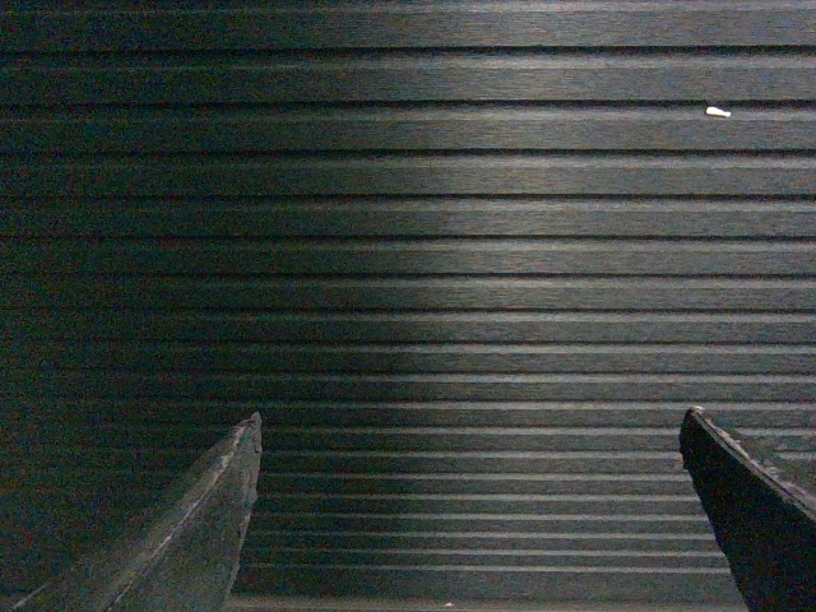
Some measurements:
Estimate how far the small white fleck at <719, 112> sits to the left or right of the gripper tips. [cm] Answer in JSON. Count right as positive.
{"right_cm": 12.9}

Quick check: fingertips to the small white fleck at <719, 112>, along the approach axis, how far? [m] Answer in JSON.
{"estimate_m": 0.183}

